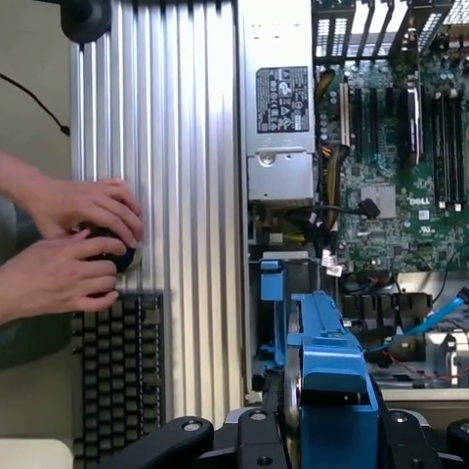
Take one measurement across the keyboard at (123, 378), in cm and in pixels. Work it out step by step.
Real size ~ 10.8 cm
Endpoints: (81, 379), (162, 378)
Apparent size = sqrt((162 - 81)**2 + (379 - 378)**2) = 81 px
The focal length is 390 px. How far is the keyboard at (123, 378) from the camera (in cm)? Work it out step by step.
Distance from the camera = focal length * real size / apparent size = 390 * 10.8 / 81 = 52.0 cm
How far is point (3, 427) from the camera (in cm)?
118.3
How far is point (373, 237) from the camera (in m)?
0.51
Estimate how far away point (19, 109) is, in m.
1.36
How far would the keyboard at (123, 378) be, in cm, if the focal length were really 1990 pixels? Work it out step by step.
Distance from the camera = focal length * real size / apparent size = 1990 * 10.8 / 81 = 265.3 cm
